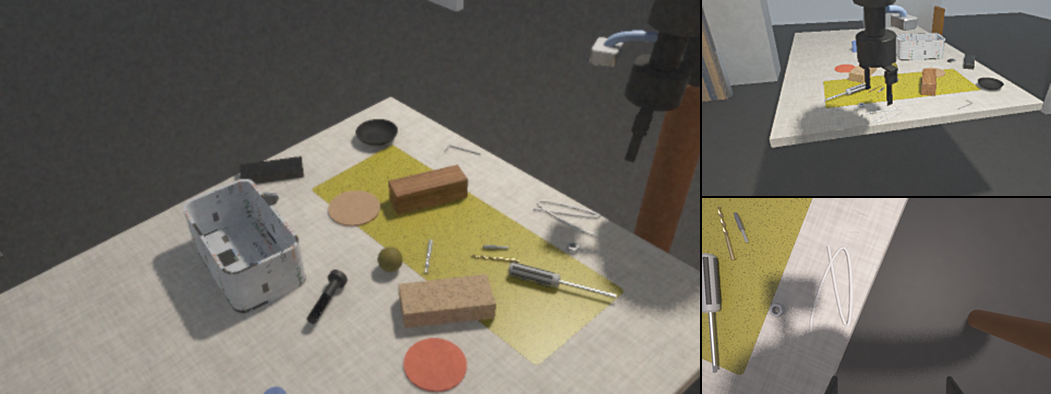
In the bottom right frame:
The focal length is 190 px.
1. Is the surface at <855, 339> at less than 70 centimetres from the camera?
Nope.
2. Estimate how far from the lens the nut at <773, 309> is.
25.8 centimetres.
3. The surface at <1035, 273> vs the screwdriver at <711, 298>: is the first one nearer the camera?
Nope.
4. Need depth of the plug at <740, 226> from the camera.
25.5 centimetres.
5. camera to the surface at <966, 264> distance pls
92.7 centimetres.
